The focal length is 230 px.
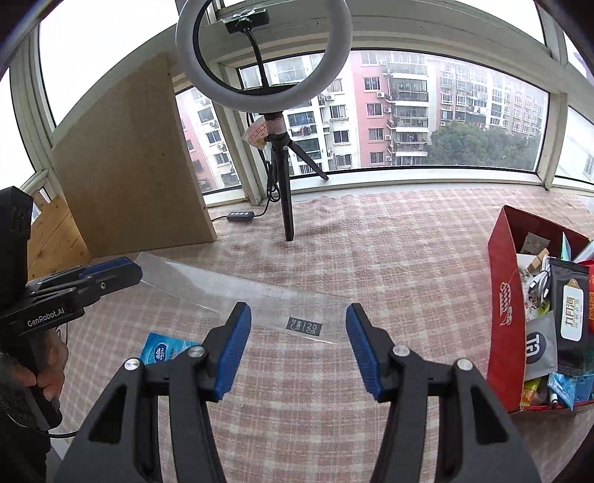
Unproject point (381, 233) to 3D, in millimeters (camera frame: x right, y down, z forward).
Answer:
(146, -24, 381)

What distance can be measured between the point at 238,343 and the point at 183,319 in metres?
0.30

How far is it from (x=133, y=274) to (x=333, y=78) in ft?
1.02

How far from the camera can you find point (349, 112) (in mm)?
417

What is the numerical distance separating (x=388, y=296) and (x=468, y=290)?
0.424 feet

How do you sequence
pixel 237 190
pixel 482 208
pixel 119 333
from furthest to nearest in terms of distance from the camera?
1. pixel 237 190
2. pixel 482 208
3. pixel 119 333

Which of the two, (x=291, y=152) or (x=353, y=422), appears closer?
(x=353, y=422)

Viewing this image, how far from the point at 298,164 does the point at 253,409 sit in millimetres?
494

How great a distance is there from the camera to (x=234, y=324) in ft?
0.30

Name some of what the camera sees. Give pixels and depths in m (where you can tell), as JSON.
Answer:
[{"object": "table", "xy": [408, 260], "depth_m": 0.331}, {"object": "red box", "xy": [501, 290]}, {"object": "clear ruler", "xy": [281, 301]}]

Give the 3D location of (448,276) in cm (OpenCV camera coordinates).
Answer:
(22.9, 4.3, 29.2)

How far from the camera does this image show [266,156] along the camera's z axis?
495 millimetres

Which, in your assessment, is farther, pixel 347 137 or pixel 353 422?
pixel 347 137

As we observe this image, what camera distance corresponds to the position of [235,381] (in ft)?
0.82

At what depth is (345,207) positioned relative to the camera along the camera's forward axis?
448mm

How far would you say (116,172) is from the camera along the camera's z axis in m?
0.38

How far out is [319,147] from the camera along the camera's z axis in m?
0.48

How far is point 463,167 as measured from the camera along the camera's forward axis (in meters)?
0.45
